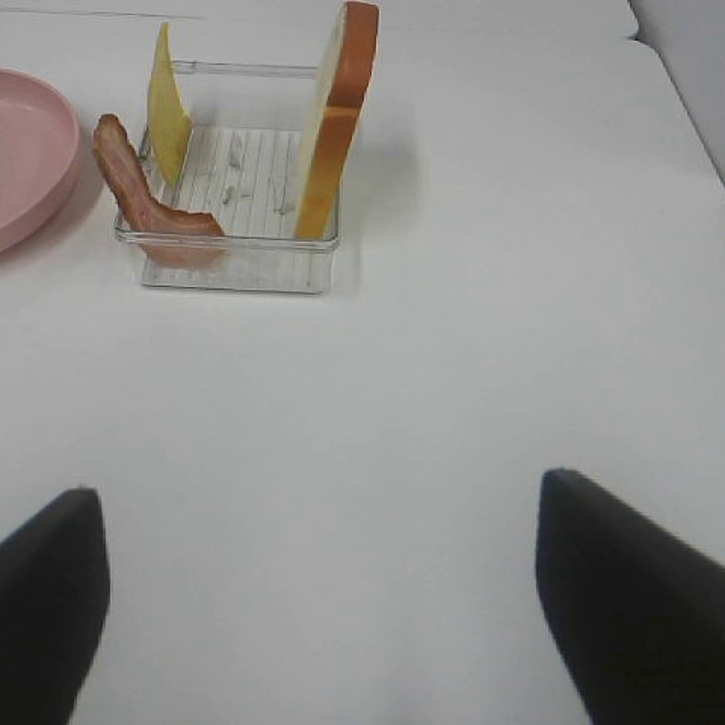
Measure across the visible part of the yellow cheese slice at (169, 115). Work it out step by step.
Real size ≈ 9.2 cm
Opposite edges: (169, 55), (169, 185)
Size in the image = 185 - 55 = 130 px
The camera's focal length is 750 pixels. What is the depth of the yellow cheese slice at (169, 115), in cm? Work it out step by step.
Distance = focal length · real size / size in the image = 750 · 9.2 / 130 = 53.1 cm
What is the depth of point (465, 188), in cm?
54.5
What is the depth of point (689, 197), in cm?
54.2
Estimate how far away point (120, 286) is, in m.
0.48
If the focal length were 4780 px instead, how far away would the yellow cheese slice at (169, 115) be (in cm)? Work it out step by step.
Distance = focal length · real size / size in the image = 4780 · 9.2 / 130 = 338.3 cm
